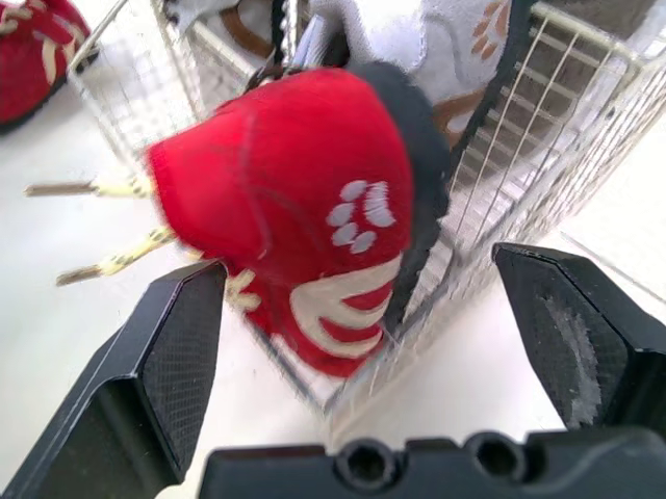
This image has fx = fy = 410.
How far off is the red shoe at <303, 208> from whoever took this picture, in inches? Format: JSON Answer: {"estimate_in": 3.7}
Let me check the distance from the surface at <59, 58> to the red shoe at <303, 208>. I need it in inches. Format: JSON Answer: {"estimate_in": 16.5}
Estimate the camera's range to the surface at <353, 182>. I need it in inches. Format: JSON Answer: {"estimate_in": 3.8}
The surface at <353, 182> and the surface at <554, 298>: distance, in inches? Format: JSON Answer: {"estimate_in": 1.9}
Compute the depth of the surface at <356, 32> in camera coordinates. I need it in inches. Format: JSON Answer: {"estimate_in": 4.7}
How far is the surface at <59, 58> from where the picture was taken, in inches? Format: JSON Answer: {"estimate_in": 15.0}
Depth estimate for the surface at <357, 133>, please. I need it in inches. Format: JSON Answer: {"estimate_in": 3.7}
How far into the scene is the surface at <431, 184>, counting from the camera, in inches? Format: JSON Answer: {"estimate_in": 4.5}
